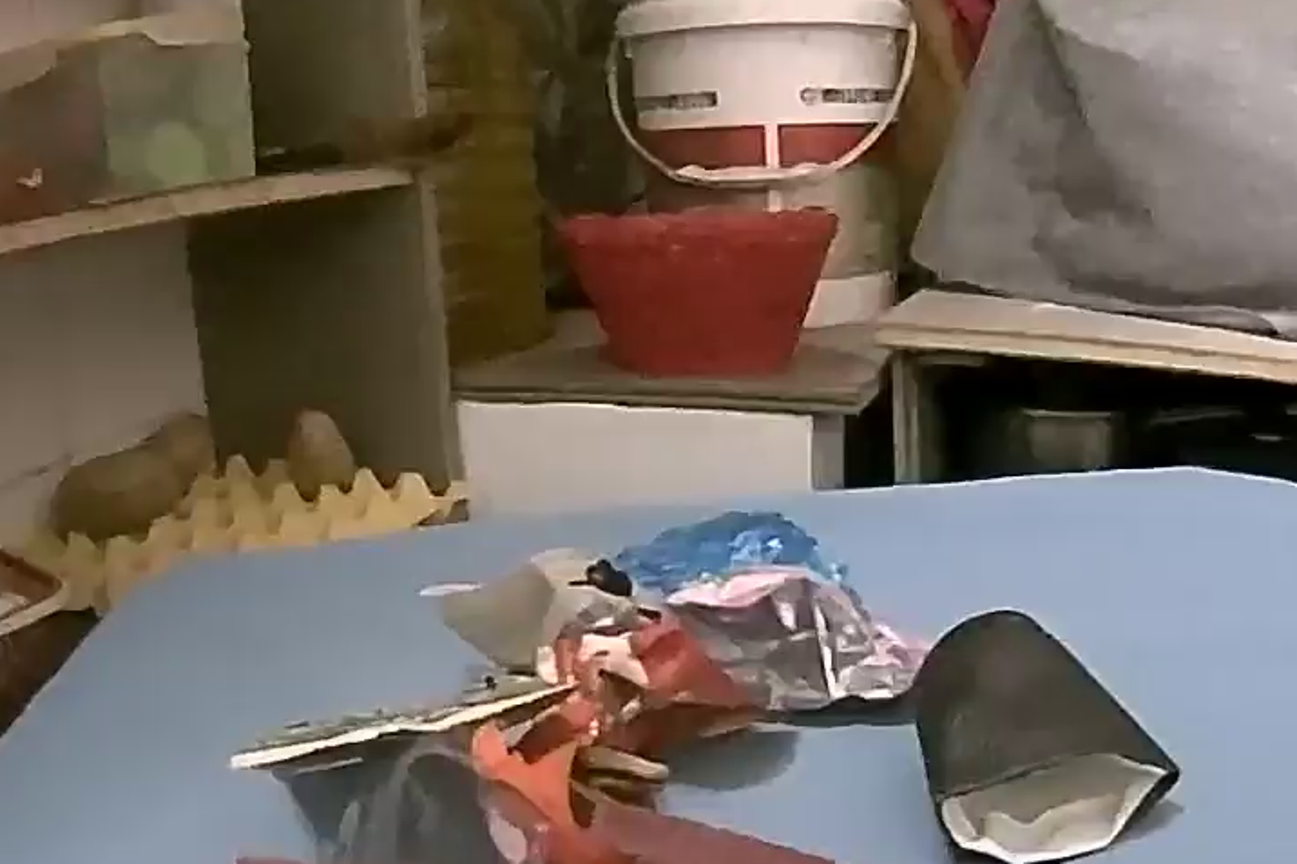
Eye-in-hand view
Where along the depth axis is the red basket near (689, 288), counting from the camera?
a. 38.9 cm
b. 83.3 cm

b.

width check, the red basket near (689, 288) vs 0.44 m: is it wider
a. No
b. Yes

a.

